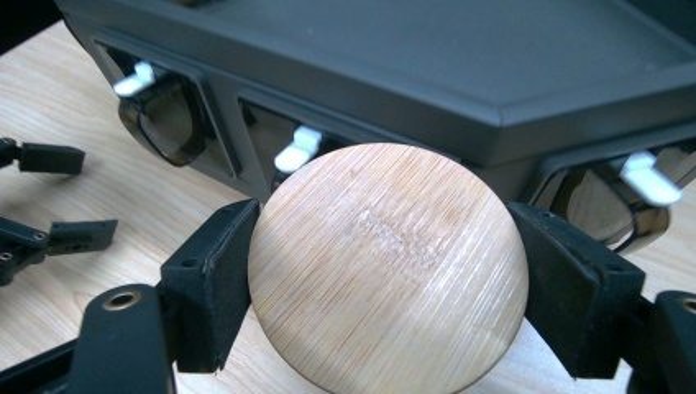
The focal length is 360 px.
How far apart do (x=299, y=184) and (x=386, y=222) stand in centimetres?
2.5

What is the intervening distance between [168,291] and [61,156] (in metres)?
0.30

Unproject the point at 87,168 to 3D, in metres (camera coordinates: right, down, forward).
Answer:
(-0.227, -0.026, 0.310)

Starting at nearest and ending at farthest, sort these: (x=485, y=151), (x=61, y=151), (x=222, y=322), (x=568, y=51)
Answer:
(x=222, y=322) < (x=485, y=151) < (x=568, y=51) < (x=61, y=151)

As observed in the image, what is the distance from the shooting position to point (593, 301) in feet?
0.22

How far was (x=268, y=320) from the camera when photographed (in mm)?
81

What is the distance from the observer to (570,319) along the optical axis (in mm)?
72

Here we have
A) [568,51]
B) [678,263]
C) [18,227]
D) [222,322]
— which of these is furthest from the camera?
[678,263]

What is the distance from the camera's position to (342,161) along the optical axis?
96mm

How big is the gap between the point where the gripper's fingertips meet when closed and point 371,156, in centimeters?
2.6

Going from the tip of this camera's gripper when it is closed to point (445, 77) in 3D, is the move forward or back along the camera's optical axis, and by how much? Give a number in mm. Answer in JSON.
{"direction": "forward", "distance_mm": 43}

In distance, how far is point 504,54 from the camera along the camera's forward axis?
16.4cm

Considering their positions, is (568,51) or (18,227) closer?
(568,51)

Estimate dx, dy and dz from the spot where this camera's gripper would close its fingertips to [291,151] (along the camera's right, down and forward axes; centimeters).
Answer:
(-3.3, -2.8, 4.0)

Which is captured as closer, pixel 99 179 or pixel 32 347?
pixel 32 347

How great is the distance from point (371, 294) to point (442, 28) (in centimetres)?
15.0

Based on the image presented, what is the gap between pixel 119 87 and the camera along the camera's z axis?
0.609 feet

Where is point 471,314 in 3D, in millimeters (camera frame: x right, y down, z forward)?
(28, 26, 80)

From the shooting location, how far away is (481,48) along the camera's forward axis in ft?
0.55

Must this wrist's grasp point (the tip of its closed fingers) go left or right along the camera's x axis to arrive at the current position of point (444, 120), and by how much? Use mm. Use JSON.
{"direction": "right", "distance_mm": 24}

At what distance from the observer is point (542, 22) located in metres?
0.18

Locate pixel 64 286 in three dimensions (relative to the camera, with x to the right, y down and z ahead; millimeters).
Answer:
(-199, 63, 250)

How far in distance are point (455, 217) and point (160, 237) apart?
24.7cm

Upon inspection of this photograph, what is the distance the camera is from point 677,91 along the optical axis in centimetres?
11.9

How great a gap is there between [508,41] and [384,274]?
14.4cm

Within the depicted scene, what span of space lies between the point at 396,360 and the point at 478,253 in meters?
0.03

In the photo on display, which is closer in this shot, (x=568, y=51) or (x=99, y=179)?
(x=568, y=51)
